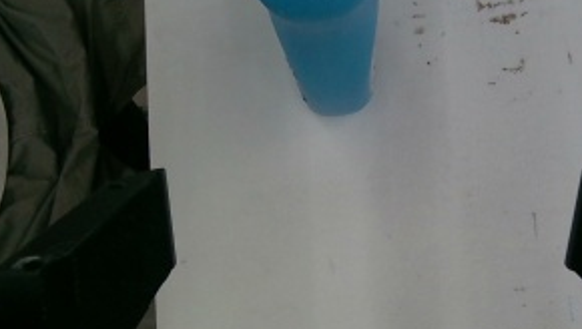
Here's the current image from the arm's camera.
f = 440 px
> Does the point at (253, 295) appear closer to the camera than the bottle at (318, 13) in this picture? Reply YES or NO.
NO.
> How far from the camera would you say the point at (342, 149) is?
27.5 centimetres.
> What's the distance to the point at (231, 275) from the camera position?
27.7 centimetres.
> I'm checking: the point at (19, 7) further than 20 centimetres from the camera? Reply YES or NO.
YES.
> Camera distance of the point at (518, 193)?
25.3 centimetres.
